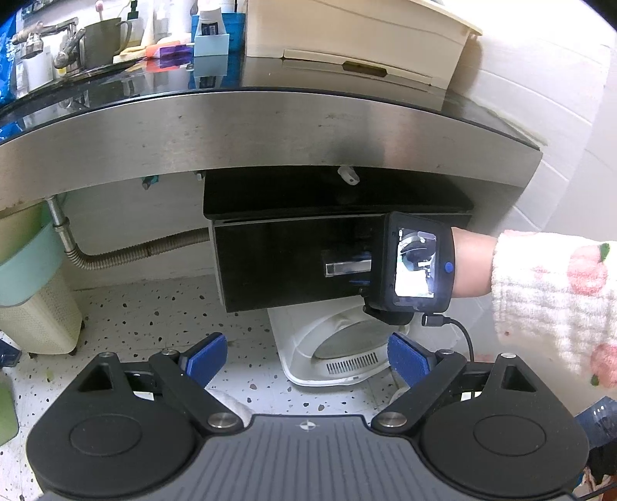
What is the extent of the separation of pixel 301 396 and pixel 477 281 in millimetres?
637

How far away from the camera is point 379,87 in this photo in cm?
25.8

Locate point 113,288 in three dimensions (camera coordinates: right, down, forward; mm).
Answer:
(-729, 68, 891)

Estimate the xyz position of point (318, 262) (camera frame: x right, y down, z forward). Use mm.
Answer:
(13, -11, 439)

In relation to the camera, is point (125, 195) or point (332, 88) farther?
point (125, 195)

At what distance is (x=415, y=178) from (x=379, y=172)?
0.247 feet

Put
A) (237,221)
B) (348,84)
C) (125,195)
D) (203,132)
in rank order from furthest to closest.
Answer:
1. (125,195)
2. (237,221)
3. (348,84)
4. (203,132)

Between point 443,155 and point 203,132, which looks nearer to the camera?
point 203,132

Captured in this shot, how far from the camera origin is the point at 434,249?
0.25 m

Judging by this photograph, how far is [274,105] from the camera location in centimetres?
19.8

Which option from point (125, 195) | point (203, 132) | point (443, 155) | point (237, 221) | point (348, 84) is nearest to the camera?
point (203, 132)

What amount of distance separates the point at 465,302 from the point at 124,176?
59.4 centimetres

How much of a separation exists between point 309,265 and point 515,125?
1.390ft

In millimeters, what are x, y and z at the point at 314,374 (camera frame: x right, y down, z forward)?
(10, 249, 658)

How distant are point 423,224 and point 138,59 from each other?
1.943ft

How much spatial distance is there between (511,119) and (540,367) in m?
0.41

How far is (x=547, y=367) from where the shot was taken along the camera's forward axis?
1.062 ft

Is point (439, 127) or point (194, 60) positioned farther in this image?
point (194, 60)

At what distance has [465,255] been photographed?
0.802ft

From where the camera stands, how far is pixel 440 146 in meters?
0.26

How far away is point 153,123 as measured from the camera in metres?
0.18

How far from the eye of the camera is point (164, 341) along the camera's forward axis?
2.636 feet

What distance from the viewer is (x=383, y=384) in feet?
2.63
